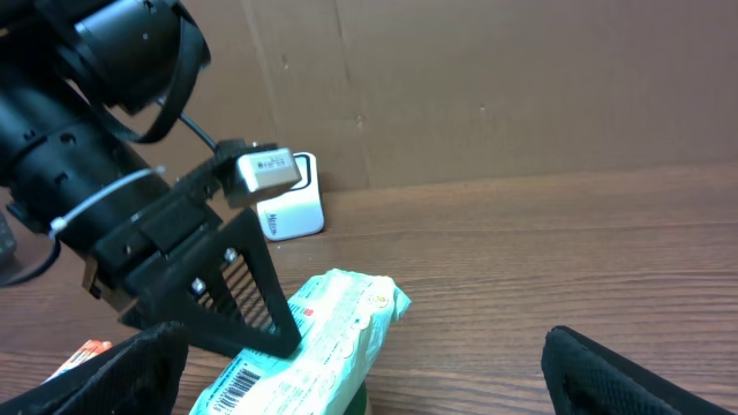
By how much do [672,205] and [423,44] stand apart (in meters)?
0.38

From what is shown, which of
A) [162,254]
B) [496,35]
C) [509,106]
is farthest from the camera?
[509,106]

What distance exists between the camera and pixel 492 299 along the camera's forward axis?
14.23 inches

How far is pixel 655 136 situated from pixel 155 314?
643 millimetres

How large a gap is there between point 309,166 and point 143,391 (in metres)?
0.50

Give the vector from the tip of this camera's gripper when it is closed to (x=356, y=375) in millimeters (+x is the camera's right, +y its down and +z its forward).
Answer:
(-4, 51, 95)

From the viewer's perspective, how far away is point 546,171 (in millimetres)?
585

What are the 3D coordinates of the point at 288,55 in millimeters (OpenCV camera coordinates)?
(-121, -237, 588)

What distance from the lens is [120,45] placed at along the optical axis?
0.19 metres

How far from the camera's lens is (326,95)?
0.60 metres

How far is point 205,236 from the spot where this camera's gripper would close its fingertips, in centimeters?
12.2

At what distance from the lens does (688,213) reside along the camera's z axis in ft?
1.41

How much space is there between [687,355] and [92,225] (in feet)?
1.29

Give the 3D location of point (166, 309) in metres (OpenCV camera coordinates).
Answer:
(-0.091, 0.047, 0.169)

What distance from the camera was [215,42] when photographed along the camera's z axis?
0.60 meters

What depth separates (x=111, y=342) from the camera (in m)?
0.40

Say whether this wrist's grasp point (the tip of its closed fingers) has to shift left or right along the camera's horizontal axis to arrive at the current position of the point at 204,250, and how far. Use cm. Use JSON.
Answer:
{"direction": "left", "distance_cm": 7.8}

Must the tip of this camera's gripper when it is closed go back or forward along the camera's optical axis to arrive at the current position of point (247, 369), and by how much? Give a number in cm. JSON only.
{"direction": "forward", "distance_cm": 9.5}

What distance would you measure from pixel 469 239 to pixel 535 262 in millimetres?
85

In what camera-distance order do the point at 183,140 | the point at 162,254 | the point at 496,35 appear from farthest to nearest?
the point at 183,140, the point at 496,35, the point at 162,254

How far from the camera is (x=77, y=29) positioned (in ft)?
0.59

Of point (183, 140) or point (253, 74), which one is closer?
point (253, 74)

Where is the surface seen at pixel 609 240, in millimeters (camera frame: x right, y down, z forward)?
(270, 38, 411)

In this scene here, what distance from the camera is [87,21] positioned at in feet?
0.60

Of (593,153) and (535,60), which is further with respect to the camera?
(593,153)

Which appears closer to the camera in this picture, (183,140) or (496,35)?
(496,35)

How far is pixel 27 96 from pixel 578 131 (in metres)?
0.61
